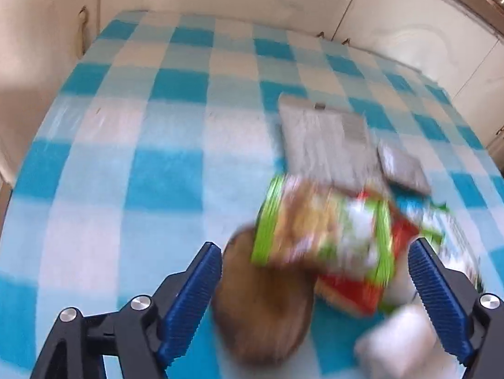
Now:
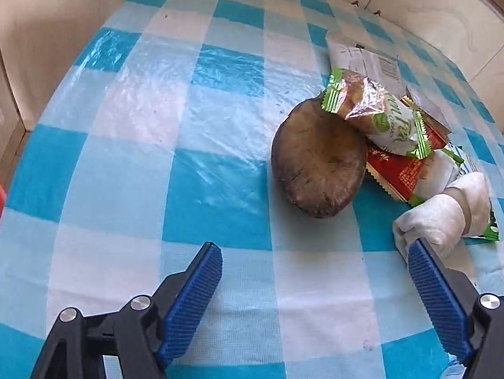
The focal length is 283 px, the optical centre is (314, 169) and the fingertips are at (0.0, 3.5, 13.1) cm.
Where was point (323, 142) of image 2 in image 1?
[262, 288]
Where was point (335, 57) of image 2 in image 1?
[287, 133]
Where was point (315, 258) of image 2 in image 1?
out of view
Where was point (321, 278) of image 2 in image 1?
out of view
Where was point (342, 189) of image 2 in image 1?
[286, 339]
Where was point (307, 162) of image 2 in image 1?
[248, 313]
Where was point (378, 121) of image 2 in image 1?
[321, 255]
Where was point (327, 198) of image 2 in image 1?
[271, 353]
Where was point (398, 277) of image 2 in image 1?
out of view
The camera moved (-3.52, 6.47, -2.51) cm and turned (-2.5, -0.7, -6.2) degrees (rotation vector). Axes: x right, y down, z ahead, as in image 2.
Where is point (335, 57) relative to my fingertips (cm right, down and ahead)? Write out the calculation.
Match in image 1: (287, 133)
Lens distortion: too large to triangulate
Depth ≈ 25.5 cm
Right of the camera ≈ 2.0 cm
Down from the camera ≈ -10.6 cm
From the fingertips = (right, down, depth) − fingertips = (2.0, -10.6, 25.5) − (0.0, 3.5, 13.1) = (2.0, -14.1, 12.4) cm
If I closed now, would that point be between the fingertips? no
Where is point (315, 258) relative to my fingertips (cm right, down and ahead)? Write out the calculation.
Match in image 1: out of view, so can't triangulate
Depth ≈ 14.5 cm
Right of the camera = (x − centre x) × depth / focal length = (315 − 314) × 14.5 / 283 = 0.1 cm
Down from the camera = (y − centre y) × depth / focal length = (258 − 169) × 14.5 / 283 = 4.6 cm
From the fingertips = (right, down, depth) − fingertips = (0.1, 4.6, 14.5) − (0.0, 3.5, 13.1) = (0.1, 1.1, 1.4) cm
If I closed now, would that point be between the fingertips? maybe
